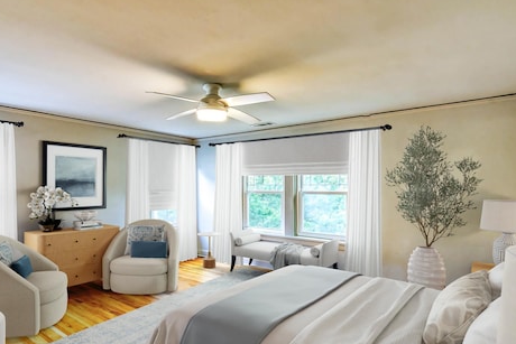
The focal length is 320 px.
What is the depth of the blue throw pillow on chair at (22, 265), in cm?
339.5
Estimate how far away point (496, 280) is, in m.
1.97
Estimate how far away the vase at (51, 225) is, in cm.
433.6
